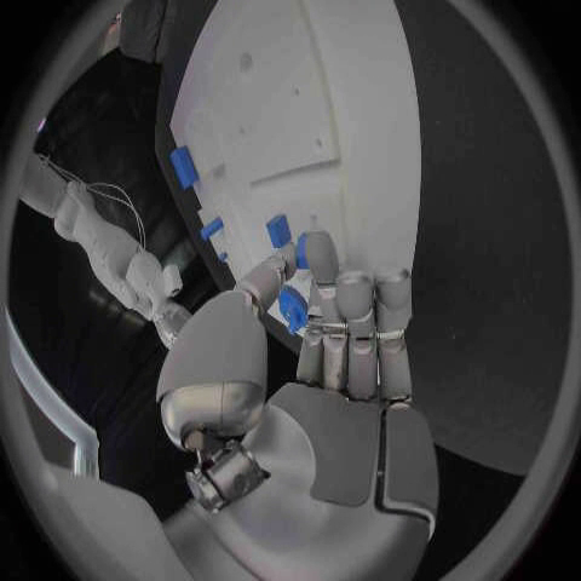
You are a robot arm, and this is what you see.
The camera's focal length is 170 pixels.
> Can you see whether the point at <415, 176> or the point at <224, 271> is farther from the camera?
the point at <224, 271>
> Say how far the point at <276, 367> is from the point at <341, 174>.
70.5 centimeters
> Calculate the distance from the point at <252, 246> to the point at <377, 206>.
18.6 centimeters
